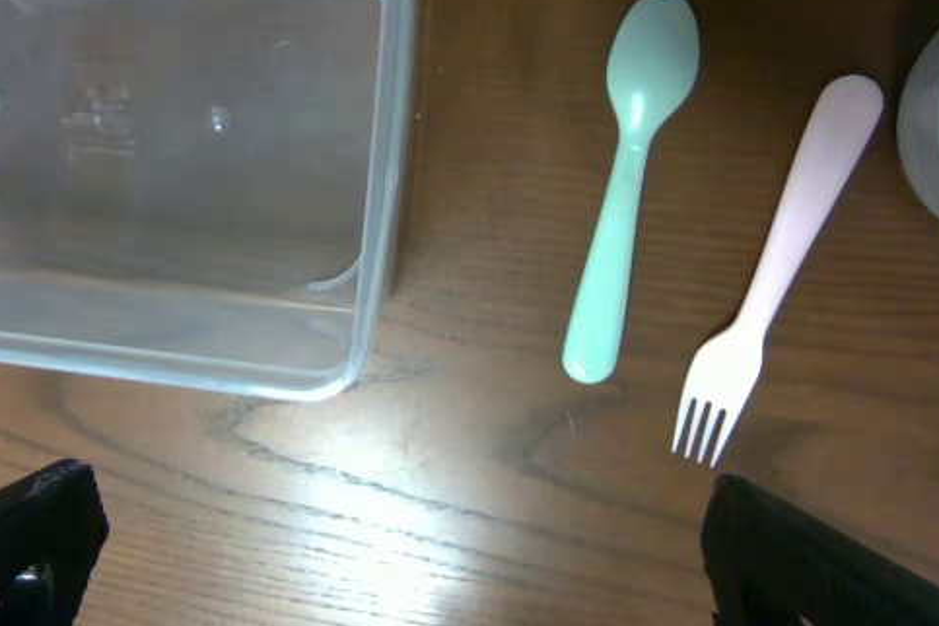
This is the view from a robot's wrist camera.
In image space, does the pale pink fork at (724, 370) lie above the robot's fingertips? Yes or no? yes
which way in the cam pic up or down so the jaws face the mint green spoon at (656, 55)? up
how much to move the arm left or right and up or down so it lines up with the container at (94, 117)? left by 14.1 cm, up by 2.2 cm
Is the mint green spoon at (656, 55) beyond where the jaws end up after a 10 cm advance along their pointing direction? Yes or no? yes
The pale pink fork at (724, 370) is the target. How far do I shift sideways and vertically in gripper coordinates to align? right by 13.4 cm, down by 6.5 cm
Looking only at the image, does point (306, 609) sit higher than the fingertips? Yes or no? no
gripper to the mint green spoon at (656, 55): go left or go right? right
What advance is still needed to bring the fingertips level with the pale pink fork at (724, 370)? 14.8 cm
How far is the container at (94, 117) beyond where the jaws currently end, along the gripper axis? 22.8 cm
